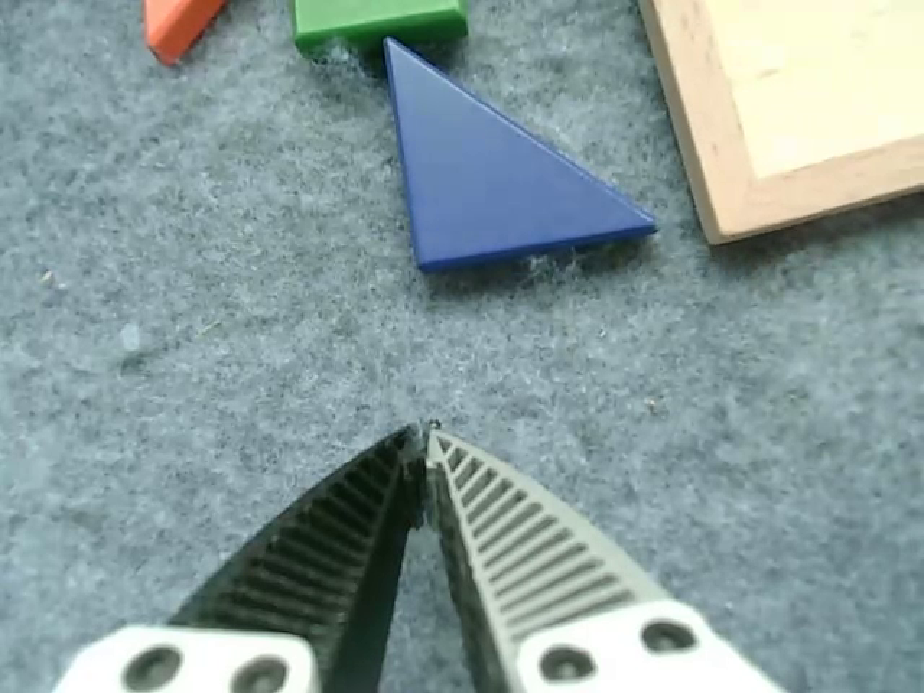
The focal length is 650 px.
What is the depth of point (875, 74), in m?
0.127
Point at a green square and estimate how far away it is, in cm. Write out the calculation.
Pixel: (361, 22)
Endpoints: (293, 26), (467, 26)
Apparent span = 467 − 293 = 174 px
Physical span ≈ 3.5 cm
Distance = focal length × physical span / apparent span = 650 × 3.5 / 174 = 13.1 cm
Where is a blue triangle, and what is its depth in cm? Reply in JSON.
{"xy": [493, 195], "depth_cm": 12.6}
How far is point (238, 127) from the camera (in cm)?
14.1
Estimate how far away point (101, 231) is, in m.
0.143
